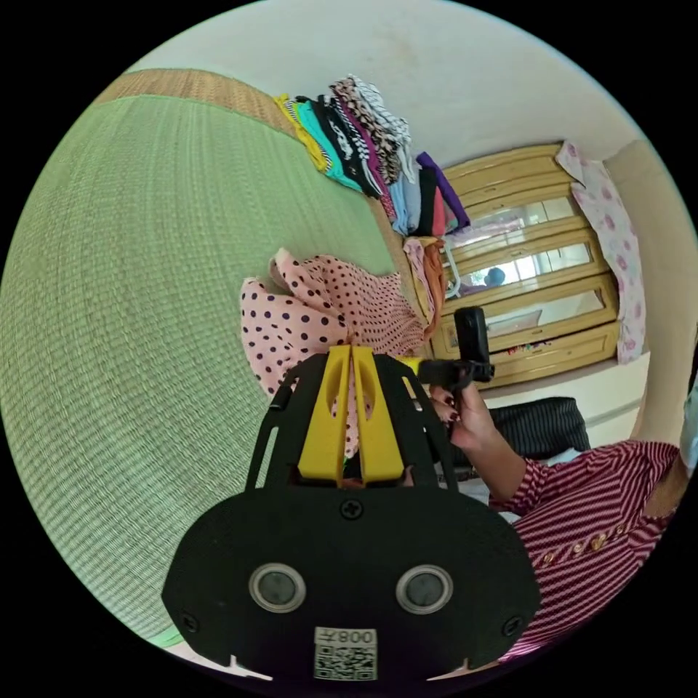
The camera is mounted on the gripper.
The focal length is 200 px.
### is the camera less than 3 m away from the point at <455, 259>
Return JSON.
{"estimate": true}

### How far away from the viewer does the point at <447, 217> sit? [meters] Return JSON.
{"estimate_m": 0.967}

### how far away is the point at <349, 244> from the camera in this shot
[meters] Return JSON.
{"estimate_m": 0.504}

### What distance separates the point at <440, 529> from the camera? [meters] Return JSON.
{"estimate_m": 0.041}

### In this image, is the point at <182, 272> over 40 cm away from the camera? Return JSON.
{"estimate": false}

